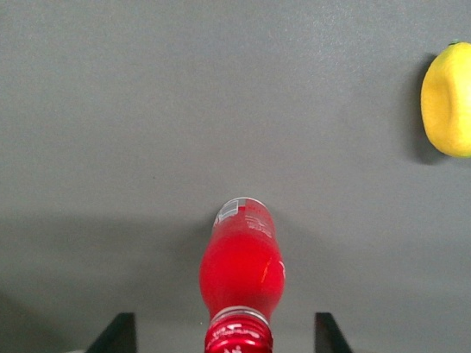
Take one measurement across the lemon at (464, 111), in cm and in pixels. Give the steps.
Actual size ≈ 8.4 cm
Opposite edges: (464, 42), (464, 157)
Apparent size = 157 − 42 = 115 px
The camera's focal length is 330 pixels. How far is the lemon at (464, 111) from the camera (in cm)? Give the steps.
Distance from the camera = focal length × actual size / apparent size = 330 × 8.4 / 115 = 24.1 cm
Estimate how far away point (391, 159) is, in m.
0.290
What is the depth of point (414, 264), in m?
0.313
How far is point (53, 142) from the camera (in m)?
0.284
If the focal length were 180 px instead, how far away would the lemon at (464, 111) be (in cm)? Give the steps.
Distance from the camera = focal length × actual size / apparent size = 180 × 8.4 / 115 = 13.1 cm
